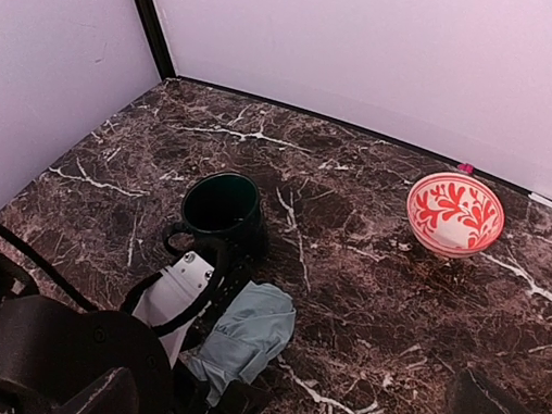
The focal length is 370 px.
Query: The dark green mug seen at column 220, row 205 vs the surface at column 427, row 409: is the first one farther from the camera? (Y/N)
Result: Y
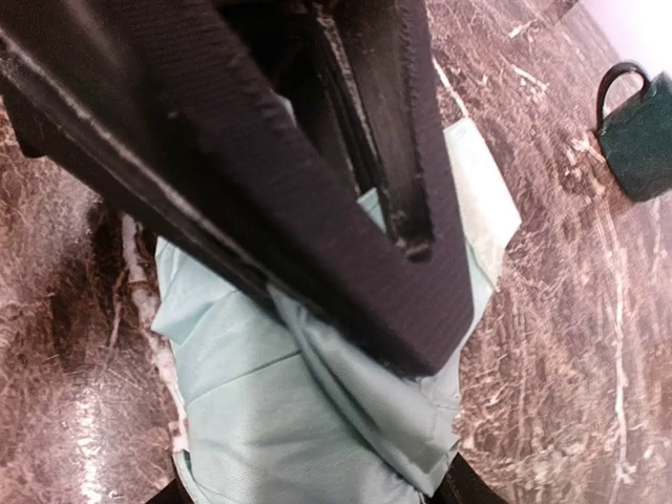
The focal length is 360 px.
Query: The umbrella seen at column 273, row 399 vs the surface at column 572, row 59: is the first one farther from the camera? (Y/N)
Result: N
